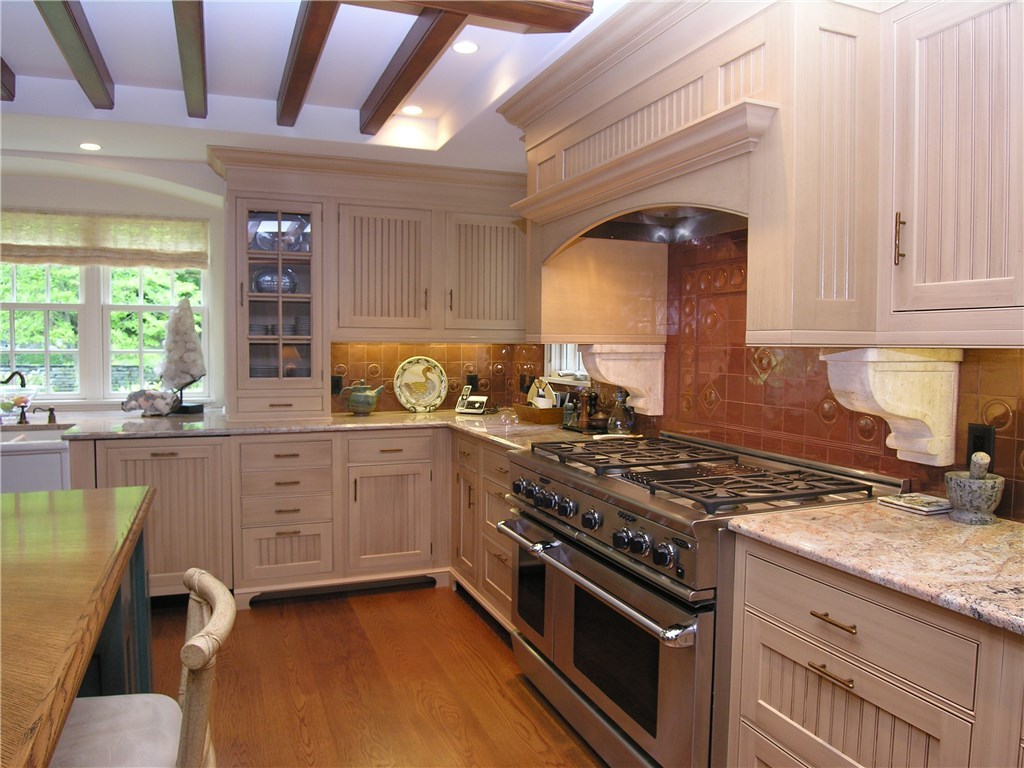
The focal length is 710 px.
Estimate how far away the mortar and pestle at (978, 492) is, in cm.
176.1
